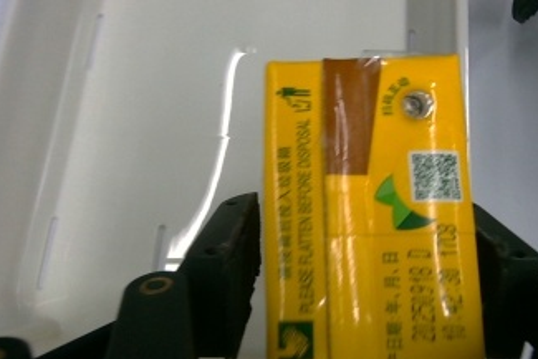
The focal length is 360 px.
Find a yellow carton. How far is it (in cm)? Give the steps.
Location: (376, 323)
Edge pixels: (265, 228), (472, 221)
Apparent span = √((472 − 265)² + (228 − 221)²) = 207 px
Actual span ≈ 4.7 cm
Distance from the camera = focal length × actual span ÷ apparent span = 360 × 4.7 ÷ 207 = 8.2 cm
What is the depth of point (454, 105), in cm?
9.0
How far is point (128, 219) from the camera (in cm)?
17.9
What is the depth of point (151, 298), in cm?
6.4
